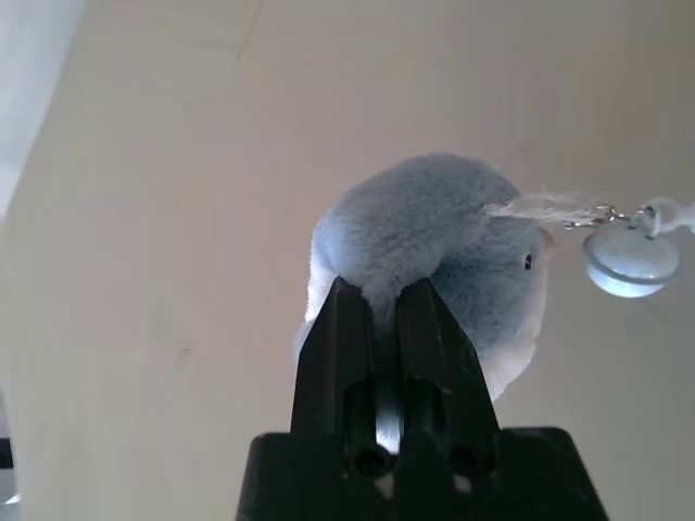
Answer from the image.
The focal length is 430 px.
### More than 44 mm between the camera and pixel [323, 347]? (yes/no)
Yes

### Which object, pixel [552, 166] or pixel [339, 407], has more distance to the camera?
Pixel [552, 166]

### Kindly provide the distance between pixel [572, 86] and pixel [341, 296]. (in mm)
Approx. 145 mm

